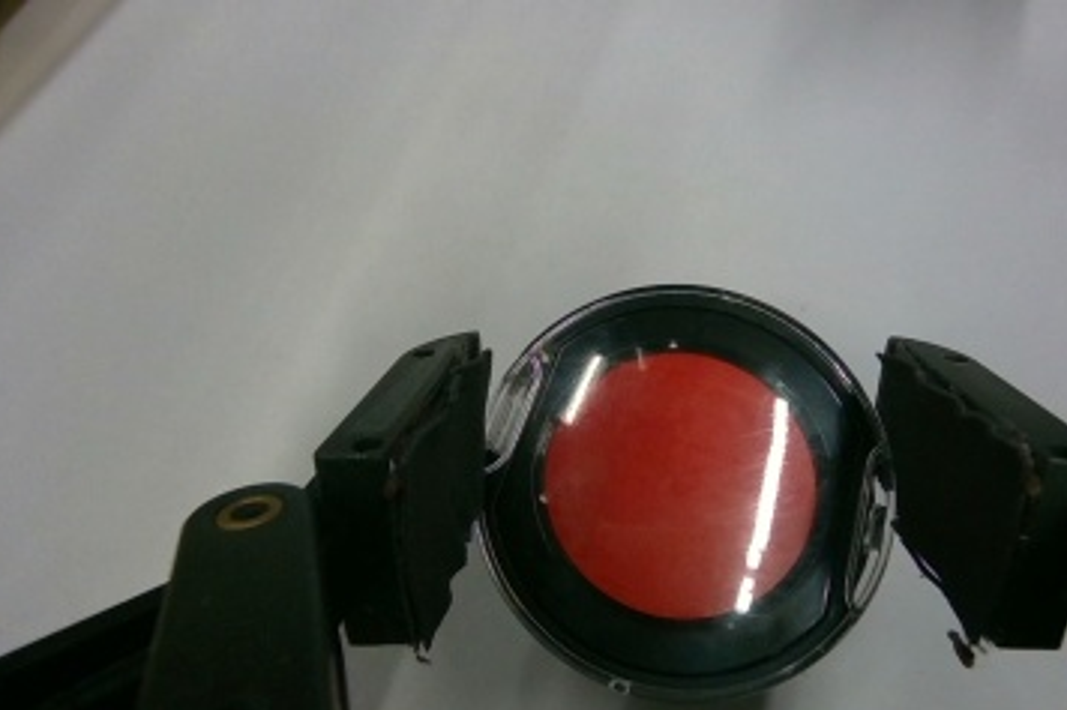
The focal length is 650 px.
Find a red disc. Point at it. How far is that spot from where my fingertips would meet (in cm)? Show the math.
Where the fingertips would meet: pixel (679, 397), depth ≈ 11.2 cm
Red disc: pixel (678, 462), depth ≈ 8.1 cm
Ahead = object depth − fingertip depth = 8.1 − 11.2 = -3.1 cm
Right of the fingertips ≈ -0.3 cm
Down from the fingertips ≈ 0.6 cm
Total distance = √(ahead² + right² + down²) = √((-3.1)² + (-0.3)² + 0.6²) = 3.2 cm
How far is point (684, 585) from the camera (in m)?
0.075
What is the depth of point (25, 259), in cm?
15.7
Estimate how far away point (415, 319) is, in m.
0.151
